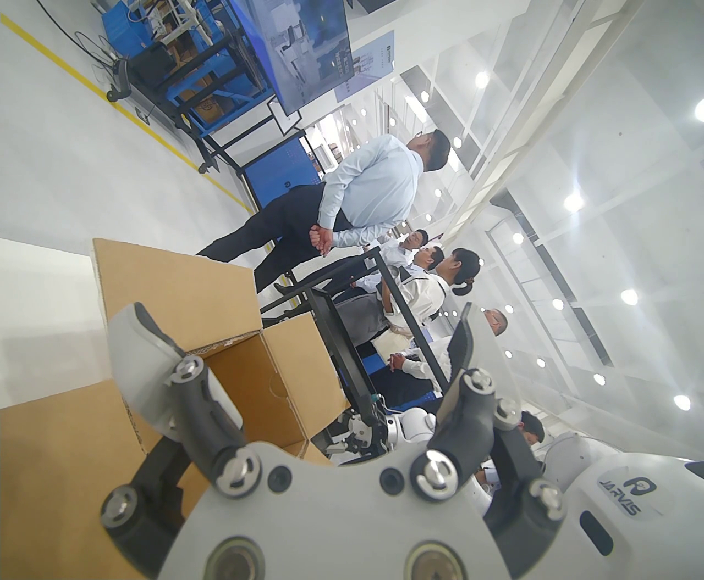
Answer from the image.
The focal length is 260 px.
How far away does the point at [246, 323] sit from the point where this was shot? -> 0.43 meters.
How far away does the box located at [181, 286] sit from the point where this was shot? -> 0.30 meters.
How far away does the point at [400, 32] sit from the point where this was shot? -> 2.78 meters.
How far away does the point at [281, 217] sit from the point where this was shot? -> 1.45 meters.
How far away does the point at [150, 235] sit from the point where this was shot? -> 1.48 meters.
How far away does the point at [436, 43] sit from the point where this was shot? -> 3.15 meters.
